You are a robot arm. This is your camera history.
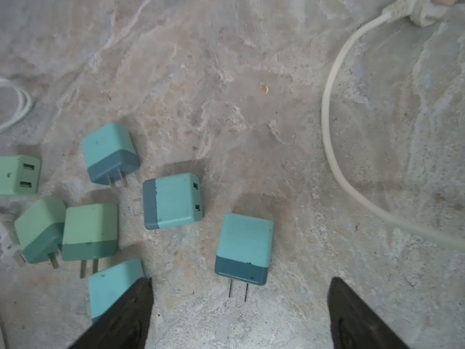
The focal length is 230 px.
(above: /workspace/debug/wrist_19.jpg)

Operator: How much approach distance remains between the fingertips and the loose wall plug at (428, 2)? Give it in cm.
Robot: 15.5 centimeters
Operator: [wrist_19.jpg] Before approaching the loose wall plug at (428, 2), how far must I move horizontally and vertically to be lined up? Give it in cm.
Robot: right by 15.9 centimeters; up by 11.1 centimeters
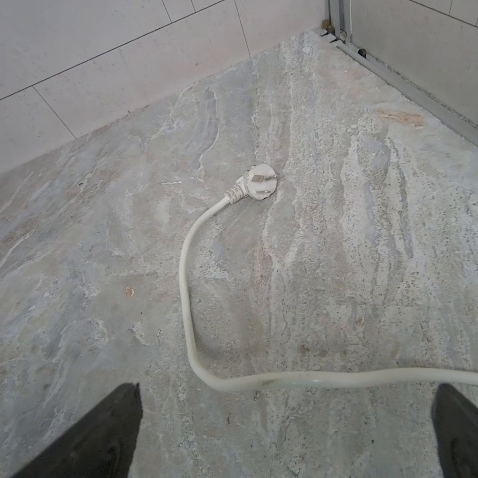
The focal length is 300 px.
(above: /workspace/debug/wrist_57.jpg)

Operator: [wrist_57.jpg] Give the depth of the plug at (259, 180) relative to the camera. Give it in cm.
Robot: 28.7 centimeters
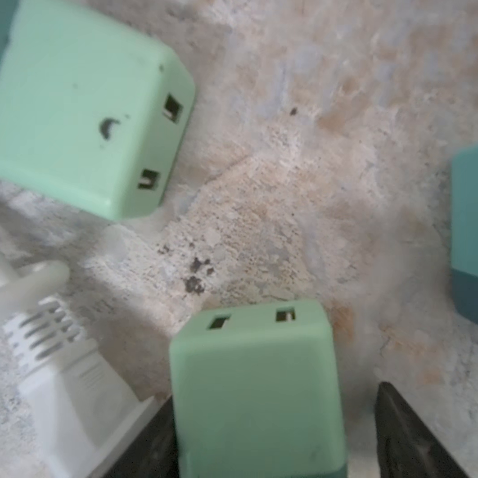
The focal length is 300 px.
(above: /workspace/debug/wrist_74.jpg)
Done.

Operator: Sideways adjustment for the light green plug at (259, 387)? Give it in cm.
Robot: left by 0.3 centimeters
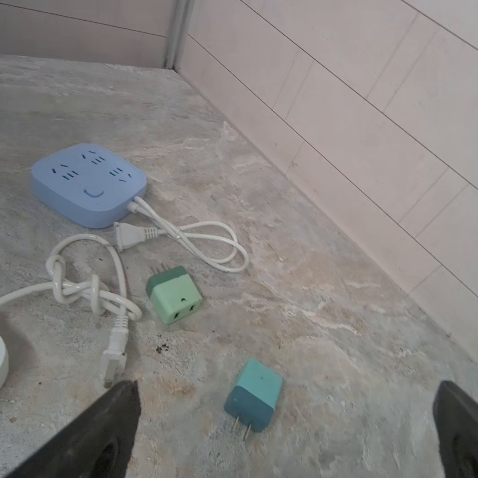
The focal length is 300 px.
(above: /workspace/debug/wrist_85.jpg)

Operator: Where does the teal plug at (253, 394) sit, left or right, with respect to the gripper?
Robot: left
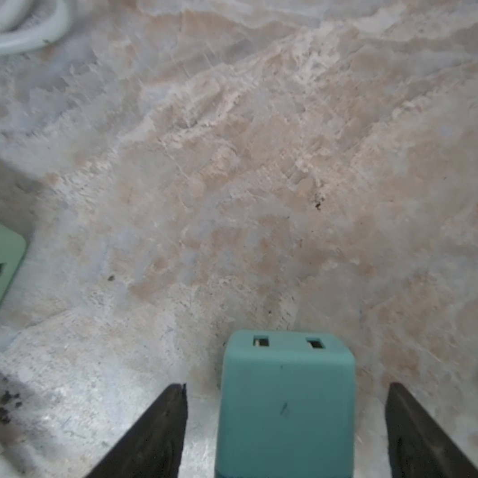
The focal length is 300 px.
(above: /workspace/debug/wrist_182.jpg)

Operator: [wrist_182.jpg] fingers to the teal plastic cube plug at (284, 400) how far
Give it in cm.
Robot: 0.8 centimeters
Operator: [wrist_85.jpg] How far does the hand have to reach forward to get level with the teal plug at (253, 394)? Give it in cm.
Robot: 12.3 centimeters
